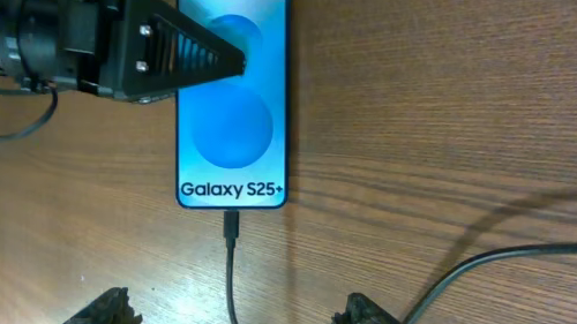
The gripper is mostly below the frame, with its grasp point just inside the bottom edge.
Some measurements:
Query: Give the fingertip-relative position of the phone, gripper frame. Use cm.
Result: 0.5 to the left, 0.4 up, 17.8 forward
